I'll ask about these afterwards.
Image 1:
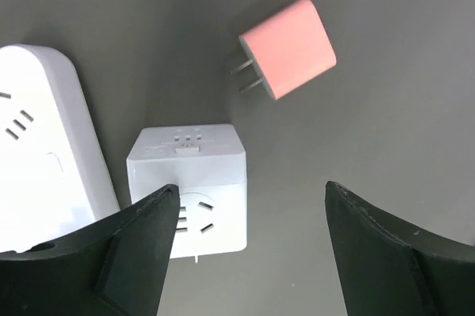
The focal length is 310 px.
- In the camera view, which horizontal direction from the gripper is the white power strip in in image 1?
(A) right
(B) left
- (B)
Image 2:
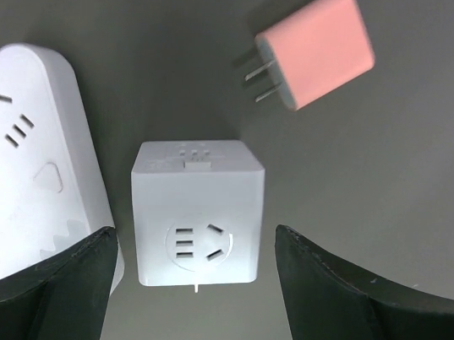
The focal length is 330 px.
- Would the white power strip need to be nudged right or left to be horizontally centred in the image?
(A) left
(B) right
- (B)
